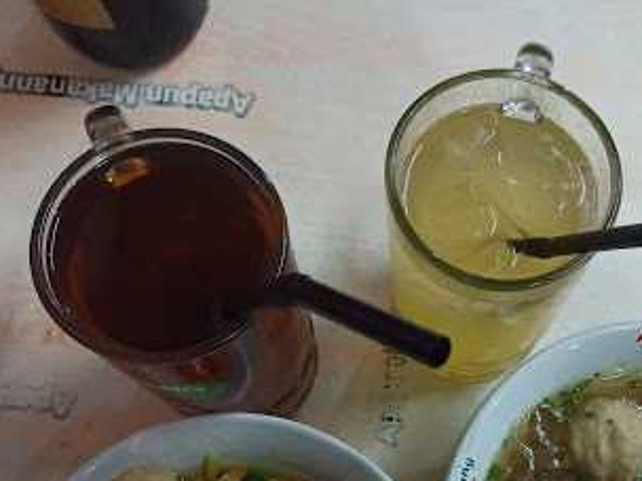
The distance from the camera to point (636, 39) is 70 cm.
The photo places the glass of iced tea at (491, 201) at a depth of 60 cm.
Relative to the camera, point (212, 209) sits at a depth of 57 cm.
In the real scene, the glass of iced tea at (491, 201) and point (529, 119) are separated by 4 cm, point to point.
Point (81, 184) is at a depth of 56 cm.
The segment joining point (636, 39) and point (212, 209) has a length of 23 cm.
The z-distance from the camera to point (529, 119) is 60 cm.
